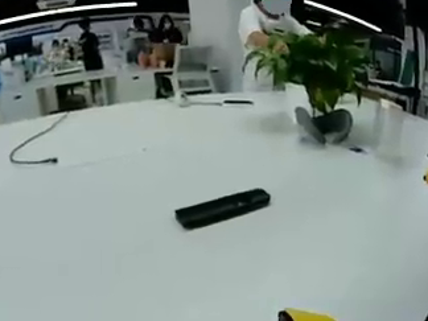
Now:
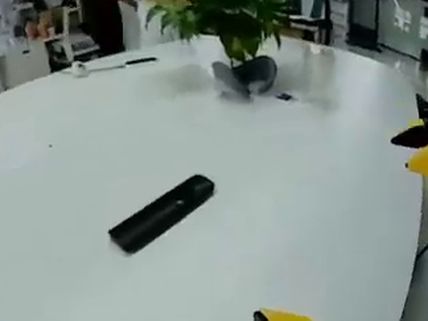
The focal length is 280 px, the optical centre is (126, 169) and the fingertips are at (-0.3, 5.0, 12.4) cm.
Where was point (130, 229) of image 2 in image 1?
[192, 214]
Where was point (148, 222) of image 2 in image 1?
[209, 212]
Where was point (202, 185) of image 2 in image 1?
[260, 197]
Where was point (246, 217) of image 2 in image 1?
[291, 228]
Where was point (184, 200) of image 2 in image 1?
[243, 203]
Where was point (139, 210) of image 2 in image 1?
[203, 202]
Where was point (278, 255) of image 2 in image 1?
[311, 262]
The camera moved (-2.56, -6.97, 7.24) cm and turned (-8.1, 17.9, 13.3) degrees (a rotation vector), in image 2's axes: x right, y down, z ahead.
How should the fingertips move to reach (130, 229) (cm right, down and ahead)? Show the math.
Same point in image 1: (192, 214)
Lens distortion: small
Corrected for the turn = (192, 214) rotated by (8.1, -17.9, -13.3) degrees = (107, 168)
Parallax in y = 168 - 229 = -61 px
Pixels from centre = 168 - 169 = -1 px
Depth = (focal length * move down - pixels from centre * move ahead) / parallax = (280 * (-6.97) - (-1) * 7.24) / (-61) = (-1951.6 - (-7.24)) / (-61) = -1944.36 / (-61) = 31.9 cm
Right of the camera = (x - centre x) * depth / focal length = (130 - 126) * 31.9 / 280 = 0.5 cm
Down from the camera = (y - centre y) * depth / focal length = (229 - 169) * 31.9 / 280 = 6.8 cm
From the fingertips = (right, down, depth) - fingertips = (0.5, 6.8, 31.9) - (-0.3, 5.0, 12.4) = (0.8, 1.8, 19.5) cm
Between the fingers? no
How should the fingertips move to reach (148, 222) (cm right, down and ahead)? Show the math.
Same point in image 1: (209, 212)
Lens distortion: small
Corrected for the turn = (209, 212) rotated by (8.1, -17.9, -13.3) degrees = (122, 162)
Parallax in y = 162 - 222 = -60 px
Pixels from centre = 162 - 169 = -7 px
Depth = (focal length * move down - pixels from centre * move ahead) / parallax = (280 * (-6.97) - (-7) * 7.24) / (-60) = (-1951.6 - (-50.68)) / (-60) = -1900.92 / (-60) = 31.7 cm
Right of the camera = (x - centre x) * depth / focal length = (148 - 126) * 31.7 / 280 = 2.5 cm
Down from the camera = (y - centre y) * depth / focal length = (222 - 169) * 31.7 / 280 = 6.0 cm
From the fingertips = (right, down, depth) - fingertips = (2.5, 6.0, 31.7) - (-0.3, 5.0, 12.4) = (2.8, 1.0, 19.3) cm
Between the fingers? no
